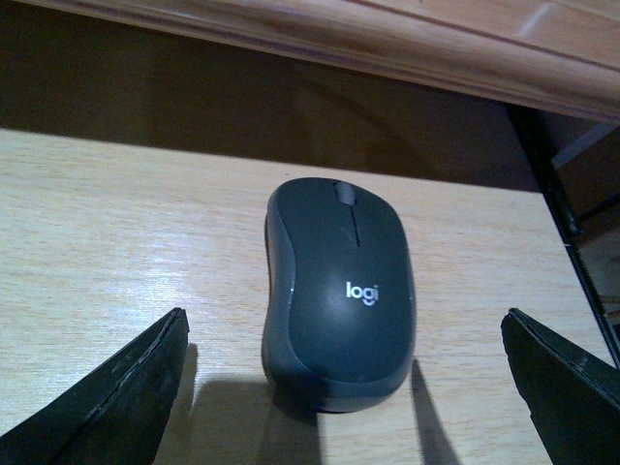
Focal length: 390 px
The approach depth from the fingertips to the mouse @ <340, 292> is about 2.1cm.
